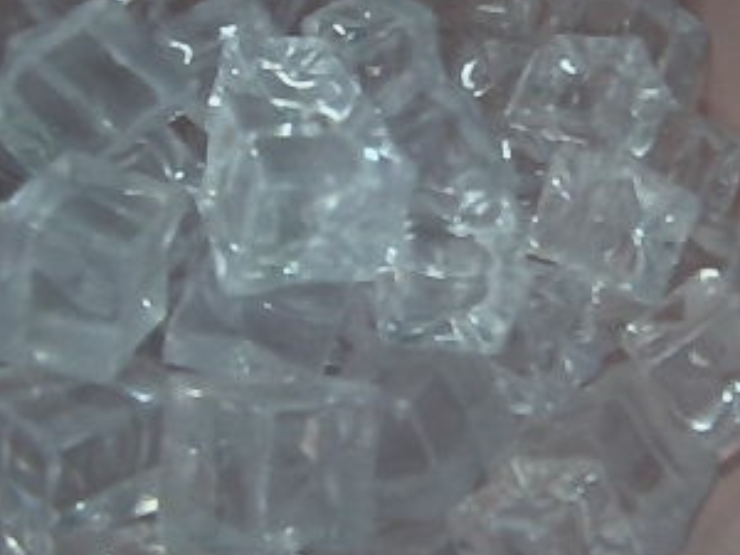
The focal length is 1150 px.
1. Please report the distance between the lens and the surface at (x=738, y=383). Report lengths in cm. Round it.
Approximately 18 centimeters.
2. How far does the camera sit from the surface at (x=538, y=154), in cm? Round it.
Approximately 20 centimeters.
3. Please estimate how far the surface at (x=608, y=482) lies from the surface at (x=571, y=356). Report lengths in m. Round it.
Approximately 0.02 meters.
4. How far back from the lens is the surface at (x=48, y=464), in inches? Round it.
Approximately 6 inches.
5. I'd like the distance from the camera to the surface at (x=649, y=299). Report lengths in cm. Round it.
Approximately 19 centimeters.
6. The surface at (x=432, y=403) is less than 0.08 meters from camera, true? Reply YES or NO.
NO.
